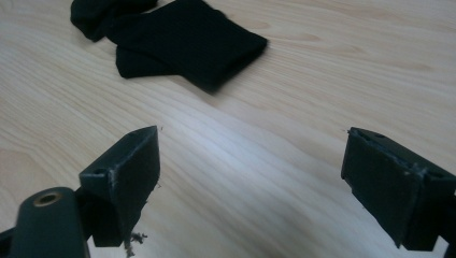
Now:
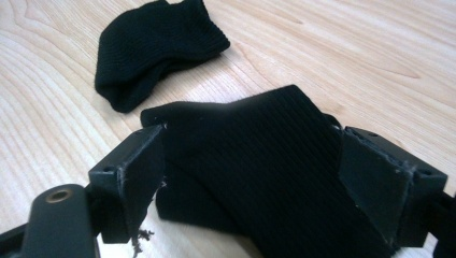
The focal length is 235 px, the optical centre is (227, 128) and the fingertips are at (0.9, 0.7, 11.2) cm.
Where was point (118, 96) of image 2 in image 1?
[89, 28]
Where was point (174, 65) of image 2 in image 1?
[124, 9]
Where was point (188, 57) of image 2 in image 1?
[133, 0]
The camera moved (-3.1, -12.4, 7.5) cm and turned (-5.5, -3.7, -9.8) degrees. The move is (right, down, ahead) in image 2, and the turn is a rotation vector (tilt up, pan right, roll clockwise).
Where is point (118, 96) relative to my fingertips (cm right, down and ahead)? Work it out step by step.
In image 1: (89, 28)
Lens distortion: small
Corrected for the turn = (89, 28) rotated by (5.5, 3.7, 9.8) degrees = (123, -17)
Shift in y = -17 − 96 = -113 px
Pixels from centre = -17 − 128 = -145 px
Depth = (focal length × move down − pixels from centre × move ahead) ÷ shift = (235 × (-12.4) − (-145) × 7.5) ÷ (-113) = (-2914 − (-1087.5)) ÷ (-113) = -1826.5 ÷ (-113) = 16.2 cm
Right of the camera = (x − centre x) × depth ÷ focal length = (118 − 227) × 16.2 ÷ 235 = -7.5 cm
Down from the camera = (y − centre y) × depth ÷ focal length = (96 − 128) × 16.2 ÷ 235 = -2.2 cm
From the fingertips = (right, down, depth) − fingertips = (-7.5, -2.2, 16.2) − (0.9, 0.7, 11.2) = (-8.4, -2.9, 5.0) cm
Between the fingers? no
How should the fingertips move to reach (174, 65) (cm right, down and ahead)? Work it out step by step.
In image 1: (124, 9)
Lens distortion: small
Corrected for the turn = (124, 9) rotated by (5.5, 3.7, 9.8) degrees = (160, -33)
Shift in y = -33 − 65 = -98 px
Pixels from centre = -33 − 128 = -161 px
Depth = (focal length × move down − pixels from centre × move ahead) ÷ shift = (235 × (-12.4) − (-161) × 7.5) ÷ (-98) = (-2914 − (-1207.5)) ÷ (-98) = -1706.5 ÷ (-98) = 17.4 cm
Right of the camera = (x − centre x) × depth ÷ focal length = (174 − 227) × 17.4 ÷ 235 = -3.9 cm
Down from the camera = (y − centre y) × depth ÷ focal length = (65 − 128) × 17.4 ÷ 235 = -4.7 cm
From the fingertips = (right, down, depth) − fingertips = (-3.9, -4.7, 17.4) − (0.9, 0.7, 11.2) = (-4.8, -5.4, 6.2) cm
Between the fingers? no
